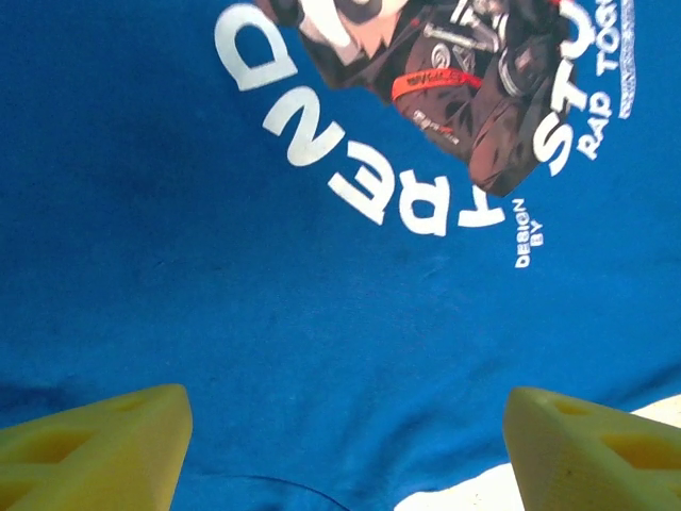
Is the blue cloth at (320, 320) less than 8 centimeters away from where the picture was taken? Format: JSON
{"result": false}
